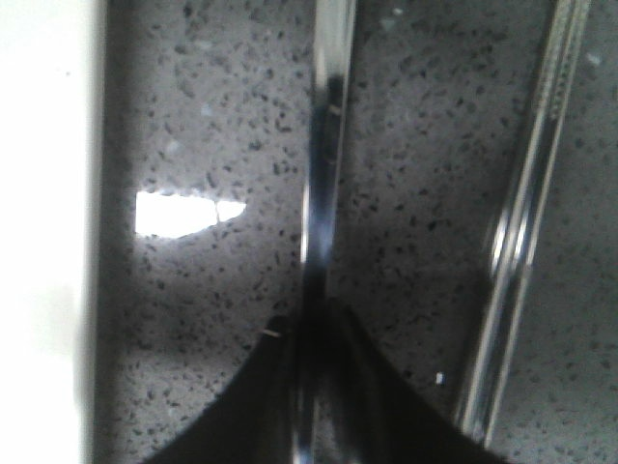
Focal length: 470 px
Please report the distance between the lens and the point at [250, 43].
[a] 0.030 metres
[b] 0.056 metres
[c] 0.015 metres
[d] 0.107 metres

[d] 0.107 metres

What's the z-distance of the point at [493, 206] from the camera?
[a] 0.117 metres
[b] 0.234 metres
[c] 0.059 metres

[a] 0.117 metres

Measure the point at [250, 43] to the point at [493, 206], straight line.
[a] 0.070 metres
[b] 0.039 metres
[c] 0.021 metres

[a] 0.070 metres

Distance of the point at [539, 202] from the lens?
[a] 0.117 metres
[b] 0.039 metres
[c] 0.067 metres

[a] 0.117 metres

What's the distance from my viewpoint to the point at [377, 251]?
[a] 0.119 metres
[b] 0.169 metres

[a] 0.119 metres

